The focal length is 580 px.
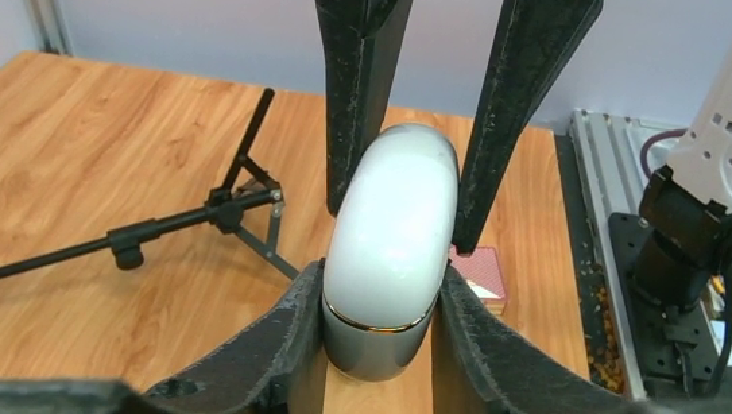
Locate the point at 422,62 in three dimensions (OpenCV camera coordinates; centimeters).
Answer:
(7.5, -19.0, 76.6)

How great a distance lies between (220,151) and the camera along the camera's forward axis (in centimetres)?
66.0

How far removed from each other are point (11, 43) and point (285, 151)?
16.05 inches

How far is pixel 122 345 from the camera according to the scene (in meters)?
0.47

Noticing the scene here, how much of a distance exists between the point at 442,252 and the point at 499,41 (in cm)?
4.1

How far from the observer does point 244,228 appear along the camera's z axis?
51.7 centimetres

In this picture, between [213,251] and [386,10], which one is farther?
[213,251]

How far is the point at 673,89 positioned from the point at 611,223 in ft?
0.86

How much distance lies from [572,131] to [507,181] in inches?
7.08

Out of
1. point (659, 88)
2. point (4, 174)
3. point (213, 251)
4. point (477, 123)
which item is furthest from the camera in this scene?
point (659, 88)

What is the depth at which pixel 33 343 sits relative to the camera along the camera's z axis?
46.6cm

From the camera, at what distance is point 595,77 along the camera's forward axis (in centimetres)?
75.1

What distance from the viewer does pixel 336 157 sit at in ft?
0.42

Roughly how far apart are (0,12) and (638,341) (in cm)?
81.5

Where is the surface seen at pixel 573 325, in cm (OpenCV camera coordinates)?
(18.7, 10.7, 51.7)

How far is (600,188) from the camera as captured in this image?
2.181ft

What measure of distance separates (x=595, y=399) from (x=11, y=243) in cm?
58.6

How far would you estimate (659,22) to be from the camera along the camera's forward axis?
690mm

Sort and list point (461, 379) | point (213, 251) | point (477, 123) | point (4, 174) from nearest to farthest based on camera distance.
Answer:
1. point (461, 379)
2. point (477, 123)
3. point (213, 251)
4. point (4, 174)

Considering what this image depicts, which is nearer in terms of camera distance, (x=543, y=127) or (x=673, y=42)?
(x=673, y=42)

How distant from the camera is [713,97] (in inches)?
15.75

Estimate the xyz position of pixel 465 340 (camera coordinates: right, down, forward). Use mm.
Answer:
(17, 22, 97)

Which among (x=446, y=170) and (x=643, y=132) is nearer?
(x=446, y=170)
